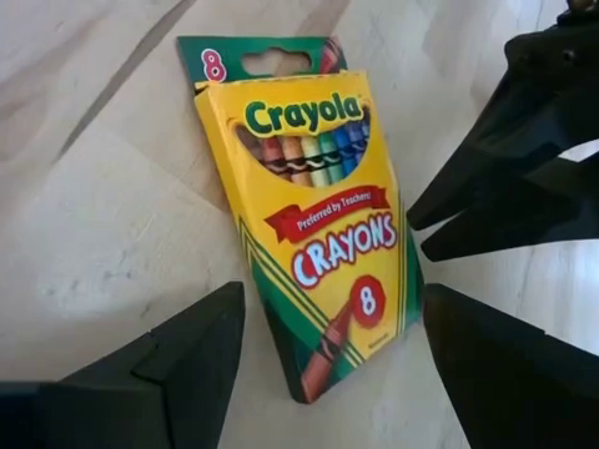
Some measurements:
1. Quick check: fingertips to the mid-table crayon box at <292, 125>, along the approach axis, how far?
Roughly 33 millimeters.
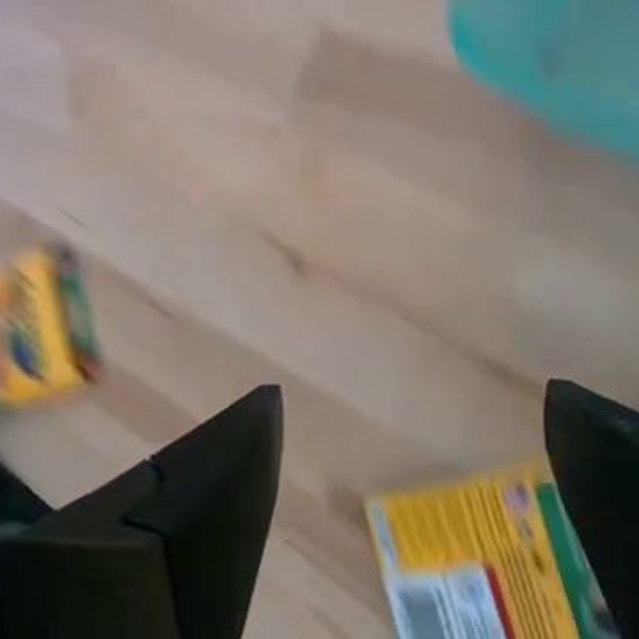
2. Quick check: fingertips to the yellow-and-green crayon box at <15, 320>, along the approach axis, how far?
Roughly 186 millimeters.
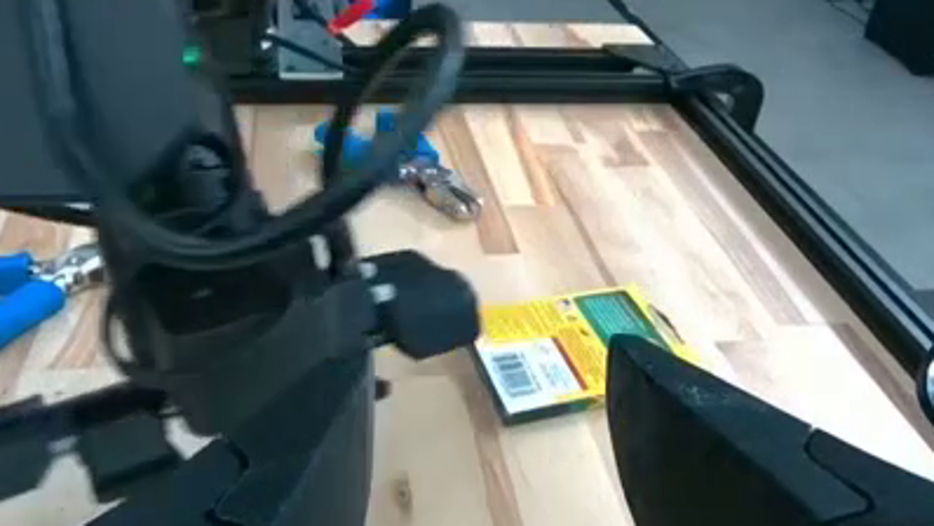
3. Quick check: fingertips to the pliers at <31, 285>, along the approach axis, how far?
Roughly 264 millimeters.
